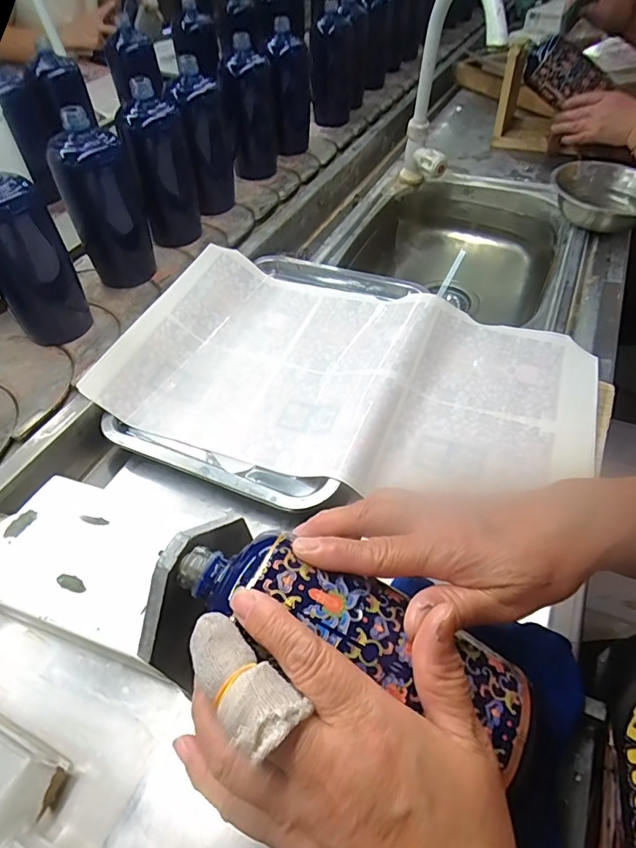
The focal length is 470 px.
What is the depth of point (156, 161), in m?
0.614
